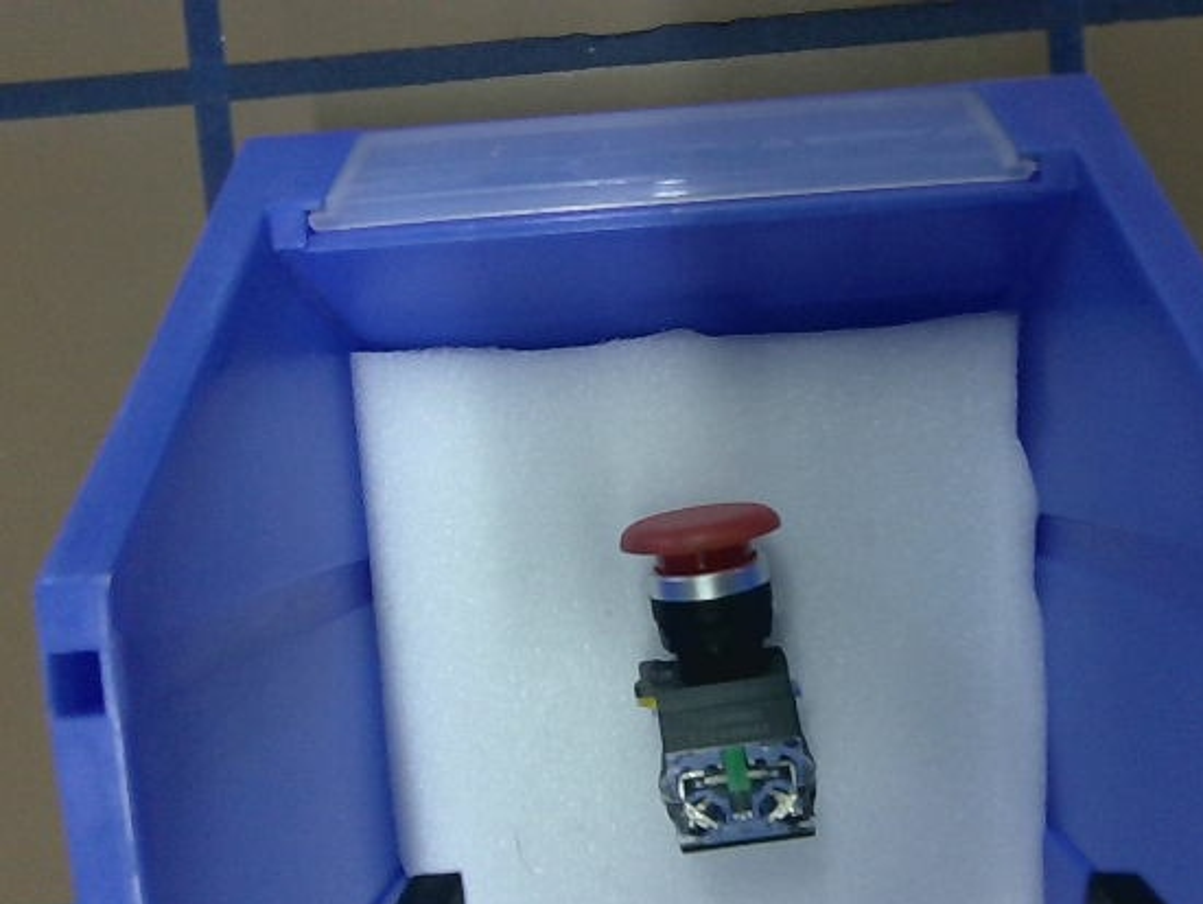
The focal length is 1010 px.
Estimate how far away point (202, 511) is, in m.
0.185
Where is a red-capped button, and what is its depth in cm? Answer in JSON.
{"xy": [707, 537], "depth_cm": 22.7}
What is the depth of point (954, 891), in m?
0.268
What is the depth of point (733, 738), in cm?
23.5
